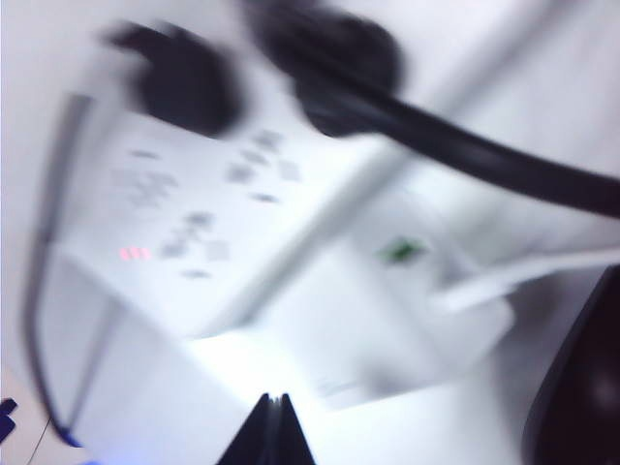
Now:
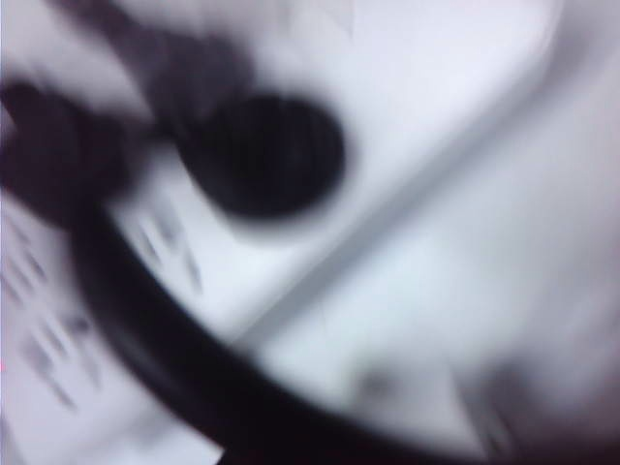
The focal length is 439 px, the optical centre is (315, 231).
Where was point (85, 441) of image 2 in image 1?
[218, 306]
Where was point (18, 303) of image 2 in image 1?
[161, 212]
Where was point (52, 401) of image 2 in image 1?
[191, 280]
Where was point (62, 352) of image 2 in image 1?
[199, 243]
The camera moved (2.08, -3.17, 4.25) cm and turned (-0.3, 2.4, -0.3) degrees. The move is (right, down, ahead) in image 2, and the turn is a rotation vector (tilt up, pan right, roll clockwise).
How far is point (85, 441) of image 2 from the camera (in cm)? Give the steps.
Match in image 1: (218, 306)
Lens distortion: small
Corrected for the turn = (218, 306) rotated by (0.3, -2.4, 0.3) degrees = (198, 304)
Shift in y = 304 - 441 = -137 px
Pixels from centre = 304 - 231 = 73 px
Depth = (focal length · move down - pixels from centre · move ahead) / shift = (439 · (-3.17) - 73 · 4.25) / (-137) = (-1391.63 - 310.25) / (-137) = -1701.88 / (-137) = 12.4 cm
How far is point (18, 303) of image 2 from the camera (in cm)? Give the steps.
Match in image 1: (161, 212)
Lens distortion: small
Corrected for the turn = (161, 212) rotated by (0.3, -2.4, 0.3) degrees = (140, 209)
Shift in x = 140 - 18 = 122 px
Pixels from centre = 140 - 315 = -175 px
Depth = (focal length · move right - pixels from centre · move ahead) / shift = (439 · 2.08 - (-175) · 4.25) / 122 = (913.12 - (-743.75)) / 122 = 1656.87 / 122 = 13.6 cm
